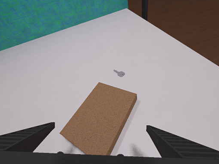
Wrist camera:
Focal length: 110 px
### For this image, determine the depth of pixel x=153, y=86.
It's roughly 29.4cm from the lens.

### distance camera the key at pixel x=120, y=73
Roughly 35.0cm from the viewpoint.

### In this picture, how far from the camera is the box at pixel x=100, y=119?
It's roughly 23.5cm from the lens.

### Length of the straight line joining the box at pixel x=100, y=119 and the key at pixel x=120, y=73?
Straight line: 16.7cm.

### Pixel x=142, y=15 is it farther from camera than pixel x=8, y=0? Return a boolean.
True

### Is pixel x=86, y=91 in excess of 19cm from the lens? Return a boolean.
True

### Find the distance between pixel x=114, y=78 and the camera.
34.4cm from the camera.

